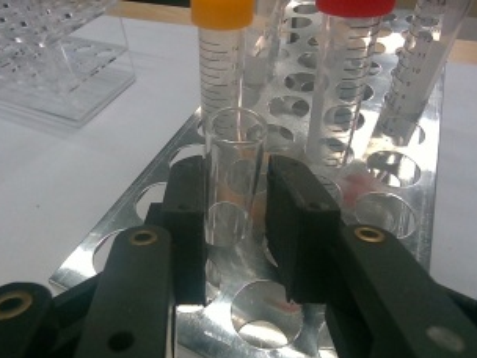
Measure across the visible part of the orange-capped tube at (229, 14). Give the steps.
True span ≈ 1.9 cm
Opposite edges: (192, 14), (251, 14)
Span in the image = 251 - 192 = 59 px
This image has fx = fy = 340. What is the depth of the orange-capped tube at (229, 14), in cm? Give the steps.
Distance = focal length · true span / span in the image = 340 · 1.9 / 59 = 10.9 cm
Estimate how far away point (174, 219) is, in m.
0.076
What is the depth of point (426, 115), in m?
0.146
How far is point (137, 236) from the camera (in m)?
0.072
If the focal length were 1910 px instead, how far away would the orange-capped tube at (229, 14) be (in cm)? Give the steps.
Distance = focal length · true span / span in the image = 1910 · 1.9 / 59 = 61.5 cm
